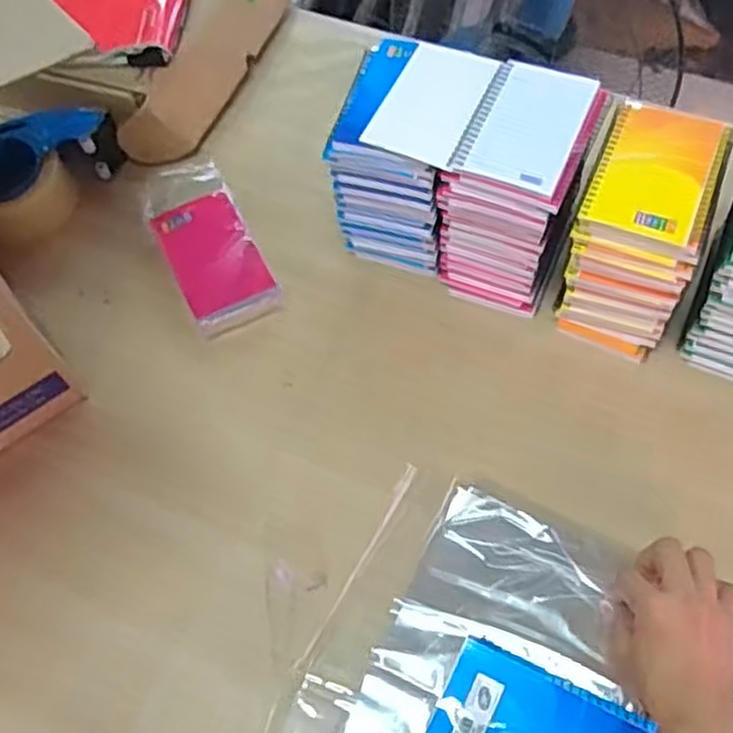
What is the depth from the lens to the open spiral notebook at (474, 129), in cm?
64.5
